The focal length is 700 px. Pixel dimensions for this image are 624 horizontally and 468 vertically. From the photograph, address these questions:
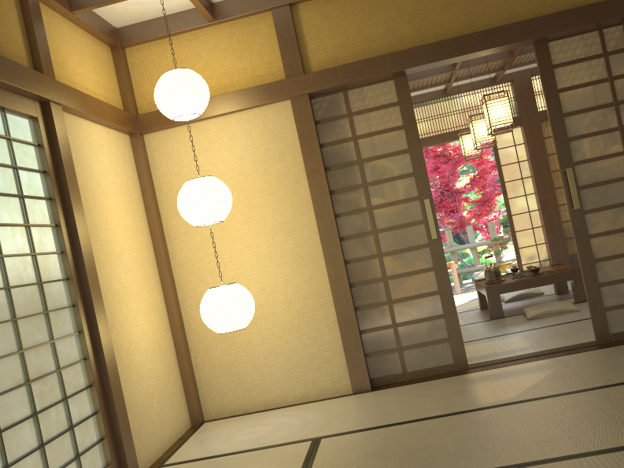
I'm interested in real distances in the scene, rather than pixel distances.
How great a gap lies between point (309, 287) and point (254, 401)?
37.9 inches

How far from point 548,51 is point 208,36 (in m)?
2.49

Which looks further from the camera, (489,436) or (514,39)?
(514,39)

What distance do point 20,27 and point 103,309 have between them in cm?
163

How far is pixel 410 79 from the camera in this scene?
8799 millimetres

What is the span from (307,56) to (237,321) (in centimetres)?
206

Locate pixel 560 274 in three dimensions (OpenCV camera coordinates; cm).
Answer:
(253, 41, 710)

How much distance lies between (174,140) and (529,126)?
21.1 feet

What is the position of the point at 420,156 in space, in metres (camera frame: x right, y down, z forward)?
(0.81, -0.57, 5.21)

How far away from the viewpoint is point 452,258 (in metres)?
13.0

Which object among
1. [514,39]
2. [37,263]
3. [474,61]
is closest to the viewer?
[37,263]

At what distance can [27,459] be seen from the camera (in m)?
3.07

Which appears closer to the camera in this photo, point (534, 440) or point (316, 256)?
point (534, 440)

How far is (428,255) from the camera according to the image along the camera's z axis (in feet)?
17.1

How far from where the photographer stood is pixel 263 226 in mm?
5225

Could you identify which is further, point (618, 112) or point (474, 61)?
point (474, 61)

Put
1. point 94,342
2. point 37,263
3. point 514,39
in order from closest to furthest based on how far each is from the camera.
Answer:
point 37,263
point 94,342
point 514,39

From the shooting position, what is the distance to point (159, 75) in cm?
531

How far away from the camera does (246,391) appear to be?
5.24 m

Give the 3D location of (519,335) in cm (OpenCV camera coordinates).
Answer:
(179, 87, 599)

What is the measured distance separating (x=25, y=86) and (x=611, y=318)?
4.16 metres

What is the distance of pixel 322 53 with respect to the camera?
5.17m

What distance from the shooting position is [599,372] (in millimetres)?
4236
